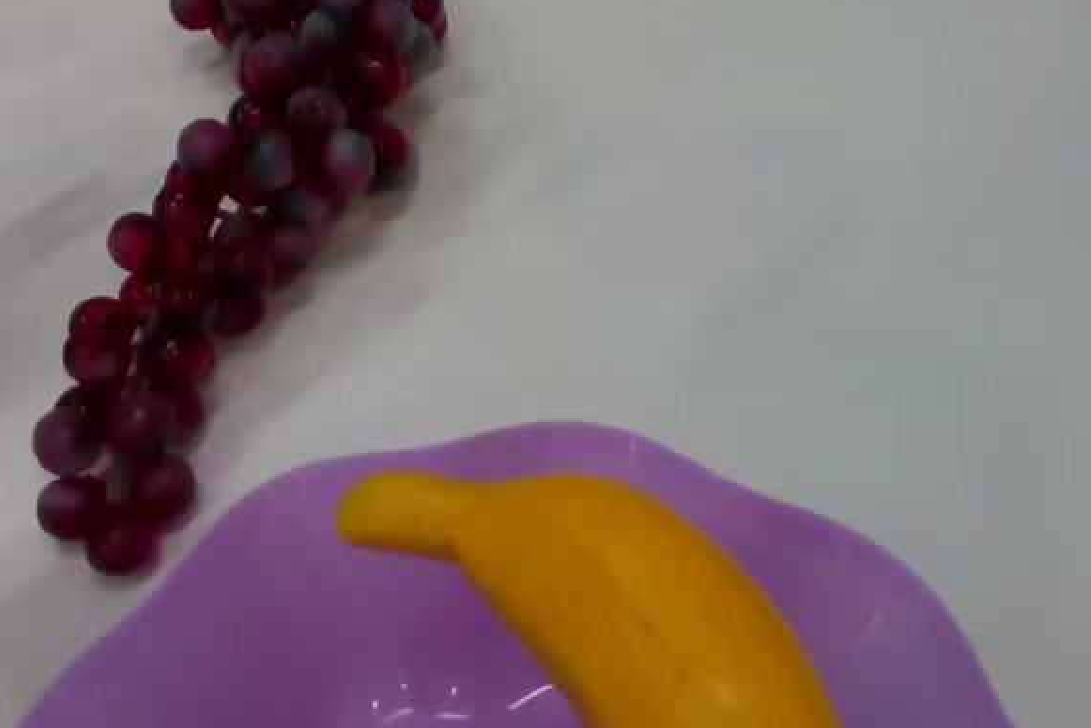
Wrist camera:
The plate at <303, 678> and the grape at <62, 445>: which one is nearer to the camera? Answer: The plate is in front.
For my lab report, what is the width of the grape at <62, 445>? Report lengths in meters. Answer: 0.015 meters, roughly.
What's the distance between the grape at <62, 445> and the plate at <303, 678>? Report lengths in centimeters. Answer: My estimate is 9.9 centimeters.
